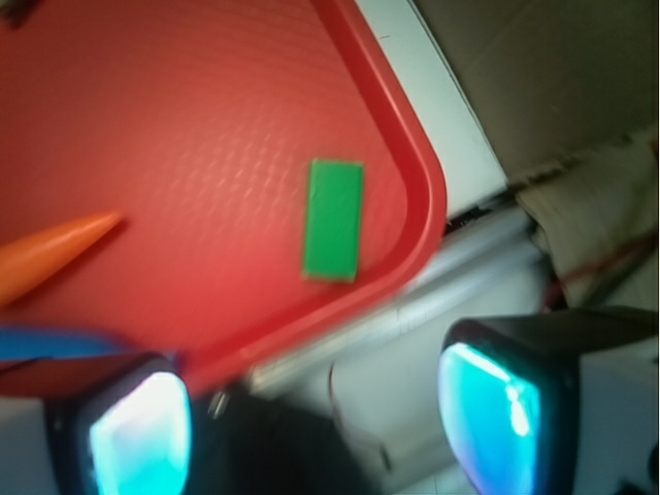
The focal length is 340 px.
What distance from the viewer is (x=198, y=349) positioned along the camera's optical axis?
0.195 meters

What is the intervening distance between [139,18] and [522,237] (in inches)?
10.63

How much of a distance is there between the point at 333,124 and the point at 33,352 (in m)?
0.210

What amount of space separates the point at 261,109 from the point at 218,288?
0.108 metres

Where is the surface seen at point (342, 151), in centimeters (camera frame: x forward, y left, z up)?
(20.0, -1.7, 6.0)

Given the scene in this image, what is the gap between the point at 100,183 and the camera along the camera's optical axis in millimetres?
195

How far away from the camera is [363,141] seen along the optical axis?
0.201m

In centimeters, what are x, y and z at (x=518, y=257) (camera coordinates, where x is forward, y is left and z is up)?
(19.9, -12.3, -0.3)

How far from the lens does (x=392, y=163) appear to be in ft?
0.659

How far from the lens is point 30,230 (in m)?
0.194

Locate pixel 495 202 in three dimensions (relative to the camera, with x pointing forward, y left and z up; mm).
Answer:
(202, -110, 30)

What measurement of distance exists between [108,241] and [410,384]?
195 mm

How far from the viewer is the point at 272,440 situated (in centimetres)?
19.1

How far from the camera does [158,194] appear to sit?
7.74 inches

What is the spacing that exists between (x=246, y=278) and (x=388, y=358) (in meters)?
0.094

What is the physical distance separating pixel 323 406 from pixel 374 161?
146 mm

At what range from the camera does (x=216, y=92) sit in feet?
0.653

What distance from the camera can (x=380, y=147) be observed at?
0.201 meters
